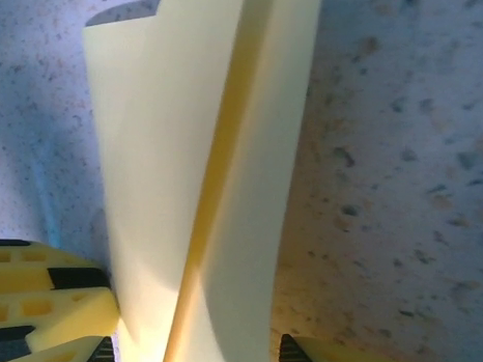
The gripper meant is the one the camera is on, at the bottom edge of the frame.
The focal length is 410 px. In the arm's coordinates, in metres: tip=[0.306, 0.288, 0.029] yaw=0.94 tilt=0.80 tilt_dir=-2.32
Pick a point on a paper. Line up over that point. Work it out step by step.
Paper: pixel (225, 55)
Where the gripper would land: (254, 316)
Gap right in the picture ≈ -0.010 m
Gap up in the picture ≈ 0.065 m
Picture right, in the arm's axes = (cos(yaw), sin(yaw)) = (cos(0.94), sin(0.94)) = (0.590, 0.808)
Picture up, in the arm's axes = (-sin(yaw), cos(yaw)) = (-0.808, 0.590)
Move = gap right · picture right + gap up · picture up = -0.010 · (0.590, 0.808) + 0.065 · (-0.808, 0.590) = (-0.058, 0.030) m
Target = tip + move = (0.306, 0.288) + (-0.058, 0.030) = (0.248, 0.318) m
Length of the move = √((-0.058)² + 0.030²) = 0.065 m
Lined up to begin with (within 0.02 m)? 0.065 ≥ 0.02, so no
